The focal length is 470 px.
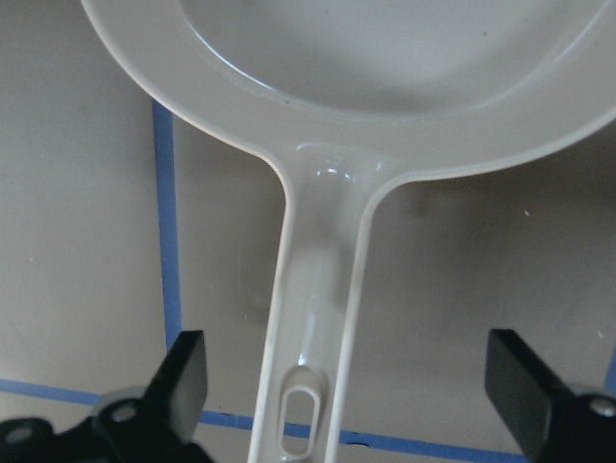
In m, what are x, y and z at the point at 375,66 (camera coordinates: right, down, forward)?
(0.029, -0.071, 0.203)

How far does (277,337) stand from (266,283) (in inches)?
2.61

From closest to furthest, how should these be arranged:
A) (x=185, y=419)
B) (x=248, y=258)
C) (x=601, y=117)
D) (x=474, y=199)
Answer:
1. (x=185, y=419)
2. (x=601, y=117)
3. (x=474, y=199)
4. (x=248, y=258)

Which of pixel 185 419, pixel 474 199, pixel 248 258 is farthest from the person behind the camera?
pixel 248 258

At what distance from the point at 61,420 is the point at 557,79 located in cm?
33.0

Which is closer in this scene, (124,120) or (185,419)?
(185,419)

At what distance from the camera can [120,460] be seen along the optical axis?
8.6cm

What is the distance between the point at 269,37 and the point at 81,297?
17.4cm

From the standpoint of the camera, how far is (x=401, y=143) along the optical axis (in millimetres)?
200

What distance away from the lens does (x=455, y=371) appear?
0.252 m

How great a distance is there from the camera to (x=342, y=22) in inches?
7.83

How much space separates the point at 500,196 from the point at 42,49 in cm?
22.5

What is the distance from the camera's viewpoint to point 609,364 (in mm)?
240

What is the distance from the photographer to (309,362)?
183 mm

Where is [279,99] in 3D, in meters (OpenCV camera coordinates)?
(-0.013, -0.059, 0.209)

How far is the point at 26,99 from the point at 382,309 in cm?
20.5

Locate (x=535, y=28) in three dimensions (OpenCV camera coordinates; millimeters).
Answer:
(94, -84, 192)

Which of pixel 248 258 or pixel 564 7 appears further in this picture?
pixel 248 258

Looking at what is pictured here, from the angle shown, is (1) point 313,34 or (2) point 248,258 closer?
(1) point 313,34

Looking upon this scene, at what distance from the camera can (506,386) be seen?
128 millimetres

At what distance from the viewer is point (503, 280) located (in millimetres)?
231

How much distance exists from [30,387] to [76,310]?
0.224 feet

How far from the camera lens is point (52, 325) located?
0.892 feet
